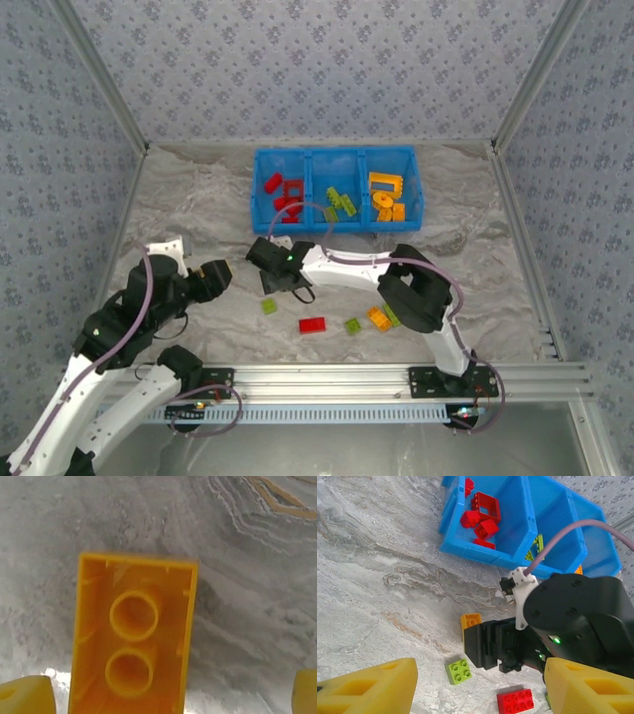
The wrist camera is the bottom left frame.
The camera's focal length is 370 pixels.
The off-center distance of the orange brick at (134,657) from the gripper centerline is 1.1 centimetres to the left.
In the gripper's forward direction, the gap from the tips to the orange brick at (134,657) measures 1.4 centimetres.
